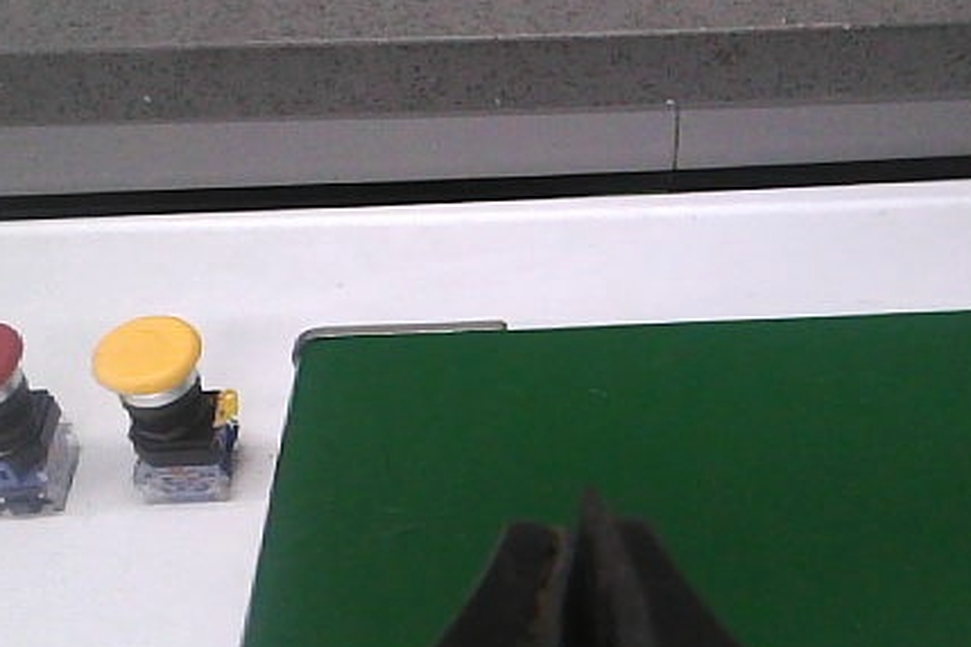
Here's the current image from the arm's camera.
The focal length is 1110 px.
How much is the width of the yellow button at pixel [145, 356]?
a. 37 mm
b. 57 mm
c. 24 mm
a.

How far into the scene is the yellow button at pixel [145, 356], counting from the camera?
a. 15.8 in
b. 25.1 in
a.

